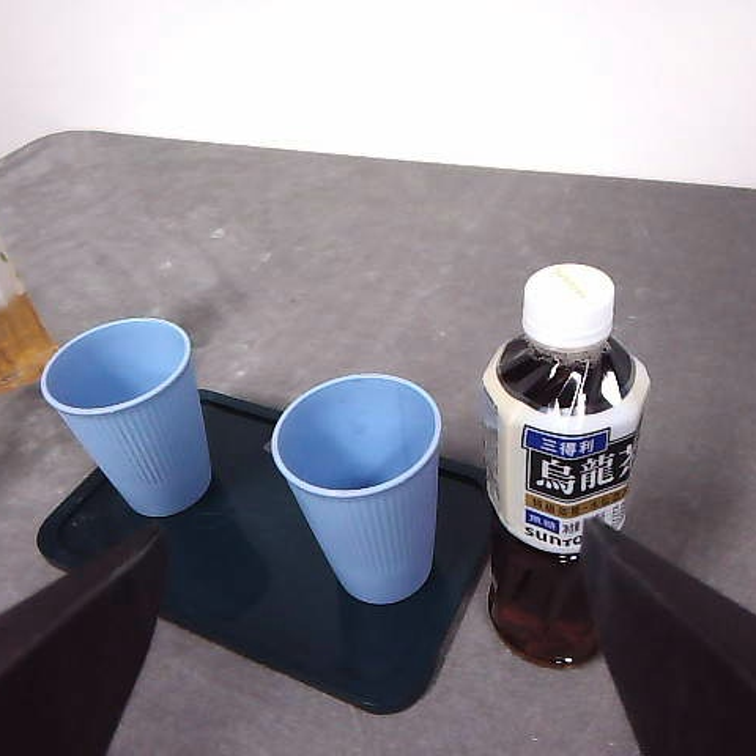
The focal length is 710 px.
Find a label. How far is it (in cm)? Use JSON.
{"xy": [558, 468], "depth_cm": 26.3}
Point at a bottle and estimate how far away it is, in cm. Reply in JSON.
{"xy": [566, 392], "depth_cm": 25.1}
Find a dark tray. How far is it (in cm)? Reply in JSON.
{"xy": [254, 586], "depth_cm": 40.6}
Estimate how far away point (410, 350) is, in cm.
55.3
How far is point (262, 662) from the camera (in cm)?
37.1
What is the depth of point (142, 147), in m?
0.92
